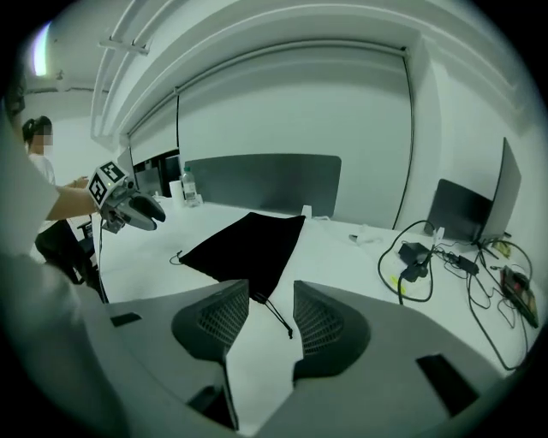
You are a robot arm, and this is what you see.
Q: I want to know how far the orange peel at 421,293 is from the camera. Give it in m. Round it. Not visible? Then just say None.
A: None
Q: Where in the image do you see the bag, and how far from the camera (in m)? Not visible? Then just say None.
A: 244,249, 0.33 m
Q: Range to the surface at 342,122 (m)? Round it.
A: 0.53
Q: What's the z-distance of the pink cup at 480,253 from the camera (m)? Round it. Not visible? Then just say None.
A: None
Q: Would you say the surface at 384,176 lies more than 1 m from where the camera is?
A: No
